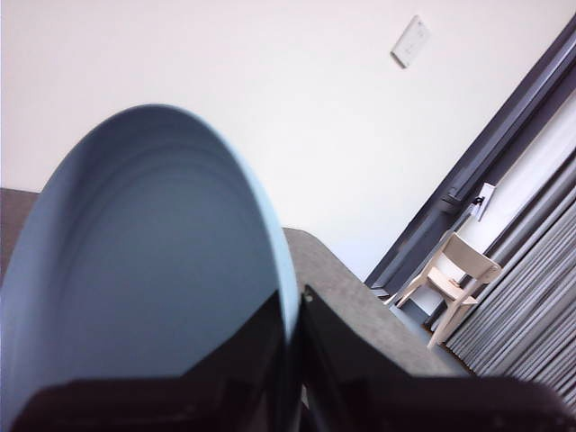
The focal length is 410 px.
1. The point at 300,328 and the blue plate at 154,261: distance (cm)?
10.7
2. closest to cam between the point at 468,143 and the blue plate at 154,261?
blue plate at 154,261
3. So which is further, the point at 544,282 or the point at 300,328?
point at 544,282
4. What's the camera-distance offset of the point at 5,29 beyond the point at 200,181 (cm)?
25.7
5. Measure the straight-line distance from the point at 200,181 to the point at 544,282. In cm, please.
320.4
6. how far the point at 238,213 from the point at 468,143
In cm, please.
141.7
